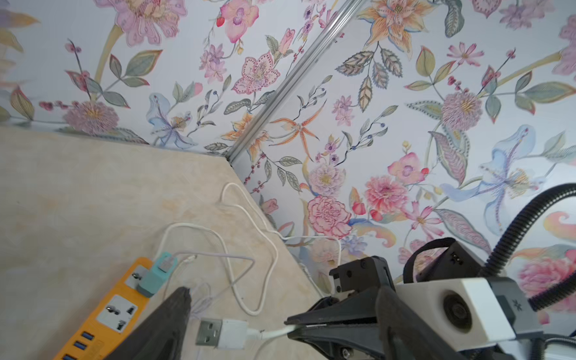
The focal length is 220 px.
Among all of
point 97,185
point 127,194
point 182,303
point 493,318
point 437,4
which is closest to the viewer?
point 182,303

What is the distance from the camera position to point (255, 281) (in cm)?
52.2

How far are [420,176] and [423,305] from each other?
22.72 inches

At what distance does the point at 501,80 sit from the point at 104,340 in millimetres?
923

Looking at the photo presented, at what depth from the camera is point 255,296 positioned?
49.5 cm

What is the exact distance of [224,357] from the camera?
363 millimetres

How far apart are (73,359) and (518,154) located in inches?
35.30

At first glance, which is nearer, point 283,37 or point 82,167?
point 82,167

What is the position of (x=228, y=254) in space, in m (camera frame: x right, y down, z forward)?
(-0.138, 0.161, 0.511)

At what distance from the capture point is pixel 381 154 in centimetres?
68.7

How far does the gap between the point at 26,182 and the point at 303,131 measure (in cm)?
67.4

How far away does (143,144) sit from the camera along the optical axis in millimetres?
581

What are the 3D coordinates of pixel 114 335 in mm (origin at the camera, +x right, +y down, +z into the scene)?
(-206, 173, 259)

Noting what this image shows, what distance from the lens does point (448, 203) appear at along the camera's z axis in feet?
2.023

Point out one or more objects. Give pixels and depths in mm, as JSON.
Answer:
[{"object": "orange power strip", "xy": [110, 317], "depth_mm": 267}, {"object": "teal adapter", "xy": [157, 273], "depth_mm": 296}]

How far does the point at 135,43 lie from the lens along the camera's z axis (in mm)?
412

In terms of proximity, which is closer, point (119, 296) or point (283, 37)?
point (119, 296)

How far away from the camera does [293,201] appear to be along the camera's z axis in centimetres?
80.8
